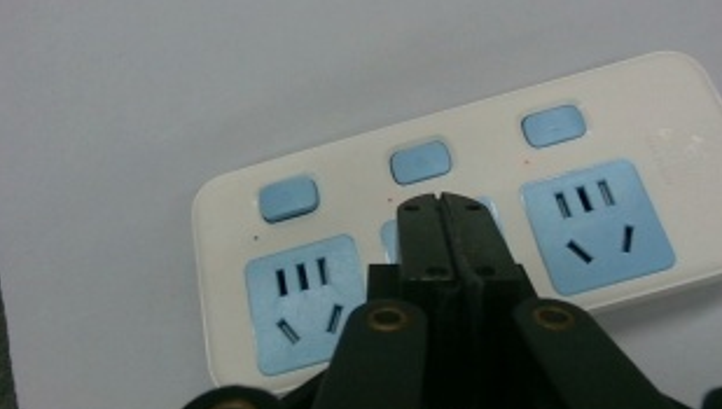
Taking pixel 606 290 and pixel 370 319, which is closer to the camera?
pixel 370 319

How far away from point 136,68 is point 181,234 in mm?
84

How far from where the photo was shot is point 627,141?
14.4 centimetres

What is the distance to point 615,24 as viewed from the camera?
7.52 inches

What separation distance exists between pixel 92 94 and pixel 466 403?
8.53 inches

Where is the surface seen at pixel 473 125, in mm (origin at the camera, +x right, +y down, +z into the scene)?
(35, -25, 156)

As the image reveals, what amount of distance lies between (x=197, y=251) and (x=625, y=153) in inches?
5.21

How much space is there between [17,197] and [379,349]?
0.21 m

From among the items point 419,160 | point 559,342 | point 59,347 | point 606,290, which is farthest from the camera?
point 59,347

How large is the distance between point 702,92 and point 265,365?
0.15m

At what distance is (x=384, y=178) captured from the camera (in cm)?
15.6

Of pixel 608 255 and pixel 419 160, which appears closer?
pixel 608 255

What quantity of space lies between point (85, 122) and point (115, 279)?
0.243 feet

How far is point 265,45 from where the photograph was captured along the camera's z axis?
0.22 metres

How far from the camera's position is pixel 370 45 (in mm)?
210

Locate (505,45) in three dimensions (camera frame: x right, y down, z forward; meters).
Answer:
(0.058, -0.063, 0.197)

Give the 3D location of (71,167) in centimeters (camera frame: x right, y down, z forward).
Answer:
(-12.0, -1.6, 21.8)

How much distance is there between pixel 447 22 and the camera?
206mm

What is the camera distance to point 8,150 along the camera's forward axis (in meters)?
0.23

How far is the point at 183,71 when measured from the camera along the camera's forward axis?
0.22m

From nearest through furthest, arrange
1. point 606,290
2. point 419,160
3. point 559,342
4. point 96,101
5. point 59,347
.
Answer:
point 559,342, point 606,290, point 419,160, point 59,347, point 96,101

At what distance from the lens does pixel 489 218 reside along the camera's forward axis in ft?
0.34

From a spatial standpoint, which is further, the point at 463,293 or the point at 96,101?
the point at 96,101
